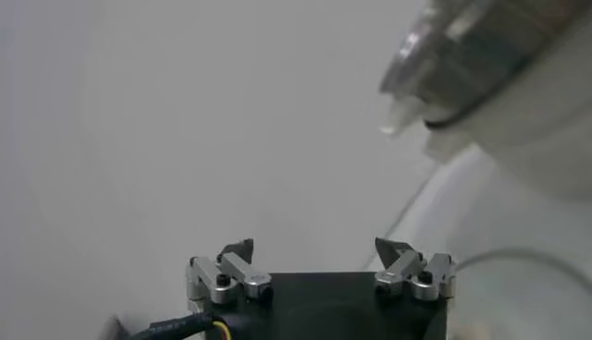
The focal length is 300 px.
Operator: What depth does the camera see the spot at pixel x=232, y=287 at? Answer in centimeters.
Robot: 15.2 centimeters
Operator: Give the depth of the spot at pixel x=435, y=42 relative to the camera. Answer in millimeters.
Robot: 231 millimeters
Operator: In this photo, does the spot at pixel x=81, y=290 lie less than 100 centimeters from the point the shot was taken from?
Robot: yes
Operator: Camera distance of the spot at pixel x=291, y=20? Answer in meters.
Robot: 0.628 meters
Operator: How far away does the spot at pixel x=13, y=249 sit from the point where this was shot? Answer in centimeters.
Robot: 75.8 centimeters
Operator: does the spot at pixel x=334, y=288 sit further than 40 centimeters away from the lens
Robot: no
